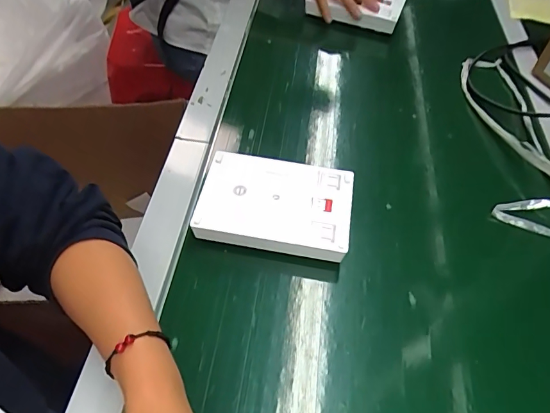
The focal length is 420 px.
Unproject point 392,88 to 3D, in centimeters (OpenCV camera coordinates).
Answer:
(21.7, -21.7, 76.9)

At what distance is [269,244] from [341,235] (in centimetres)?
6.6

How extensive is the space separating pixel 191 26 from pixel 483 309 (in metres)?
0.781

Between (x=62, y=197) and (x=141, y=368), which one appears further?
(x=62, y=197)

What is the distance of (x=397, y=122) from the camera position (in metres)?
0.851

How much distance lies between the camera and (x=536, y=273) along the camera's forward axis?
20.78 inches

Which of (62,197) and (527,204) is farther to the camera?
(527,204)

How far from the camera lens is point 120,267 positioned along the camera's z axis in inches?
12.62

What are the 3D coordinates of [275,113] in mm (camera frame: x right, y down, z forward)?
(1, -208, 931)

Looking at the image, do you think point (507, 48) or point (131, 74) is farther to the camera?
point (131, 74)

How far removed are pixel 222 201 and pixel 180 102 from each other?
1.777ft

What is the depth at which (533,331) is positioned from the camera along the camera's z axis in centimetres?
53.5

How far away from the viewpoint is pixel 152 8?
0.960 meters

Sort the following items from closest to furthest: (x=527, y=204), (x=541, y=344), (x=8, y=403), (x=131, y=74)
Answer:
(x=8, y=403), (x=527, y=204), (x=541, y=344), (x=131, y=74)

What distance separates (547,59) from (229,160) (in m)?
0.426

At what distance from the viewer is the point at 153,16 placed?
97.7 centimetres

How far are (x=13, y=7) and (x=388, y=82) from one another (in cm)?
130.4

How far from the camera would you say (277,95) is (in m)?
0.866

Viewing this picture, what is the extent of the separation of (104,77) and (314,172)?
1.439 metres

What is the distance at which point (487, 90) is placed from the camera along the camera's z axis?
56.7 centimetres

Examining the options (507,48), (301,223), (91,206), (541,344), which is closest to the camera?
(91,206)

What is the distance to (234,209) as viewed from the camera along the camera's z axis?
396 millimetres

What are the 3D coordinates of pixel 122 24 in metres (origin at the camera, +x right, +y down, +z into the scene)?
(-0.443, -0.529, 1.211)
